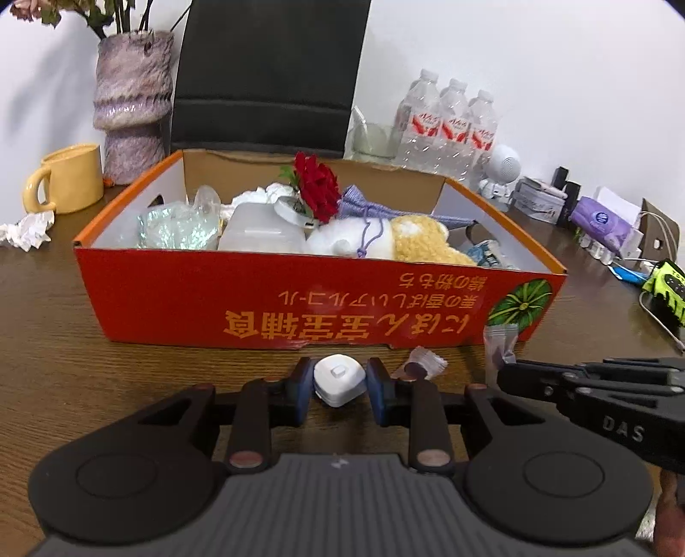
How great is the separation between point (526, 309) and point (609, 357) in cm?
15.2

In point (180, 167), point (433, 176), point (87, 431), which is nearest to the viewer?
point (87, 431)

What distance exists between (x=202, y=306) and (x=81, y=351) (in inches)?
3.88

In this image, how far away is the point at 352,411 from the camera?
0.16 meters

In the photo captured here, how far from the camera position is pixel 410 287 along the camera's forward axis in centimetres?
17.2

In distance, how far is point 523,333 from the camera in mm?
224

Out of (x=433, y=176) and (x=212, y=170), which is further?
(x=433, y=176)

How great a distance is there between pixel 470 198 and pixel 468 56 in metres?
0.37

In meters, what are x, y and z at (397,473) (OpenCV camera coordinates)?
(0.011, 0.037, 0.055)

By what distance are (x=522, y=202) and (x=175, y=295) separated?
708mm

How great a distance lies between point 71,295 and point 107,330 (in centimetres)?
8.0

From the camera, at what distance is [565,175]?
0.60 m

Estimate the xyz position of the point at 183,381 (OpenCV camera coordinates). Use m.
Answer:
(-0.087, 0.052, 0.157)

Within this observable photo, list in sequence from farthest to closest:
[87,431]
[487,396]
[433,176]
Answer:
[433,176]
[87,431]
[487,396]

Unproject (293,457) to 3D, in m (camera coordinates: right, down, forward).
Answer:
(-0.010, 0.036, 0.060)

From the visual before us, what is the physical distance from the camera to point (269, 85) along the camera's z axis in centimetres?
35.8

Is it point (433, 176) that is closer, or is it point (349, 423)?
point (349, 423)

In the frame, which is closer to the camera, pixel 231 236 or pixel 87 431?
pixel 87 431

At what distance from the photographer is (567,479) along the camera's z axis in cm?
4.3

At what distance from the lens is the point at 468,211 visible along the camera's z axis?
0.33 metres

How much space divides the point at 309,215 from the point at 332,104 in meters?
0.25

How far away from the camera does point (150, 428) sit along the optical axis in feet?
0.21

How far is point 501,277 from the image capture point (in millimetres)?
180
